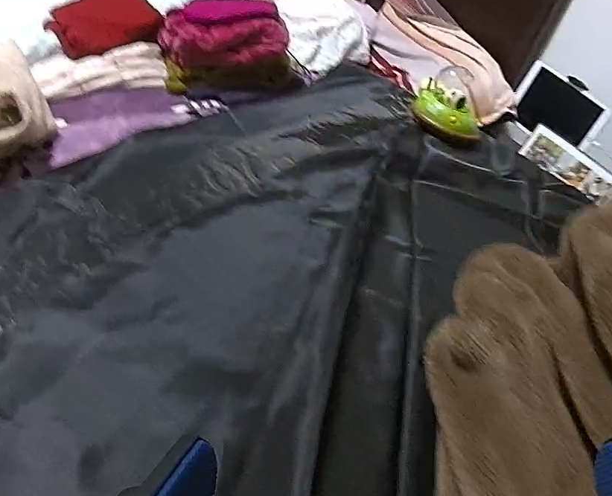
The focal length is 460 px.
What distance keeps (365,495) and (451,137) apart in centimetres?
35.4

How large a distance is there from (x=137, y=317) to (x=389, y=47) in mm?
1198

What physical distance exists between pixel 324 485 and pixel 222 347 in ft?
0.223

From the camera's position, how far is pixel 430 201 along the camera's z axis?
315 millimetres

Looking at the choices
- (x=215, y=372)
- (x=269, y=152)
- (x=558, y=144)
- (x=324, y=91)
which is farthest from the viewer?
(x=558, y=144)

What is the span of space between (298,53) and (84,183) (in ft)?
3.360

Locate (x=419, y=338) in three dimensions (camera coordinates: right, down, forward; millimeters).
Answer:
(53, 43, 209)

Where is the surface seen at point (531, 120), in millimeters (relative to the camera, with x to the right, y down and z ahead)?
(487, -302, 911)

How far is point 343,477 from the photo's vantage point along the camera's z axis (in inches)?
5.76

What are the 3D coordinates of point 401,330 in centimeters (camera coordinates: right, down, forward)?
(4.5, 3.9, 21.1)

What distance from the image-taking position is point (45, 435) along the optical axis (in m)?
0.130

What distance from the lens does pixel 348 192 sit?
0.955 ft

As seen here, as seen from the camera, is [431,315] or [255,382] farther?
[431,315]

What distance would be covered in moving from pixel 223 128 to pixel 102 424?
0.755 ft

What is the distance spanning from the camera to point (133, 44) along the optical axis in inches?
35.46

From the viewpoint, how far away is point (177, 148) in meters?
0.284

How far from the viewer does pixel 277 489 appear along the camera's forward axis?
0.451 feet

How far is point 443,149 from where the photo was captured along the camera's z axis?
391 millimetres

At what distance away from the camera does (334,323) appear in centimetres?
20.4

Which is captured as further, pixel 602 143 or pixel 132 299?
pixel 602 143

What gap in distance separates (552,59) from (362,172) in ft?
3.245

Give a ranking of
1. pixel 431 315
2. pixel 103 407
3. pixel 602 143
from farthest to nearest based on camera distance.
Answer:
pixel 602 143
pixel 431 315
pixel 103 407

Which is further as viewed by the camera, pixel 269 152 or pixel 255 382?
pixel 269 152
